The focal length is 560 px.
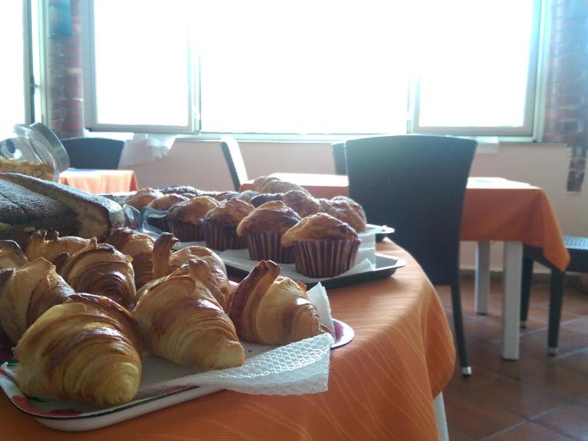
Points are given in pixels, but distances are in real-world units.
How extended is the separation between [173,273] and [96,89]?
4.74 meters

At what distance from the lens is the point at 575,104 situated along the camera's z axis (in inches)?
155

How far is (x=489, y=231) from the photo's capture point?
2.51 m

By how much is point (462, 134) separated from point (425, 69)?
22.0 inches

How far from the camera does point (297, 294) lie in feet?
1.49

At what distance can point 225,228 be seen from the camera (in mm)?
872

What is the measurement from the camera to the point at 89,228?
0.70 metres

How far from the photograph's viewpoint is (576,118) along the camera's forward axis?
13.0ft

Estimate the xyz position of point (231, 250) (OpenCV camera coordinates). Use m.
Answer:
(-0.10, 0.05, 0.86)

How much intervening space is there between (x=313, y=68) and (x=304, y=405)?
4.36m

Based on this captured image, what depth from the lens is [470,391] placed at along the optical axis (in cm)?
229

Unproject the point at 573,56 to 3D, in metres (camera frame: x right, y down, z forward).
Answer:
(1.90, -1.11, 3.89)

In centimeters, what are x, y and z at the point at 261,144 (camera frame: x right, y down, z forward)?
(-27, -61, 449)

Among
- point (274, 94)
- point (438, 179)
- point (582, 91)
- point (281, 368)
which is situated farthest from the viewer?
point (274, 94)

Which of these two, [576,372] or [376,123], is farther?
[376,123]

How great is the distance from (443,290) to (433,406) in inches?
137

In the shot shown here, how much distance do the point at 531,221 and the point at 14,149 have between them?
206cm

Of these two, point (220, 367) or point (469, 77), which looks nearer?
point (220, 367)

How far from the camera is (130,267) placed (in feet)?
1.54

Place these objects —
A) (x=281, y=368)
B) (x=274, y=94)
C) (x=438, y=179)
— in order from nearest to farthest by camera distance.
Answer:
(x=281, y=368)
(x=438, y=179)
(x=274, y=94)

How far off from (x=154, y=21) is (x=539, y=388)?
396 centimetres

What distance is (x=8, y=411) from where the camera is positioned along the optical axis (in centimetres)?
34

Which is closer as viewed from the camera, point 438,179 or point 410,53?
point 438,179
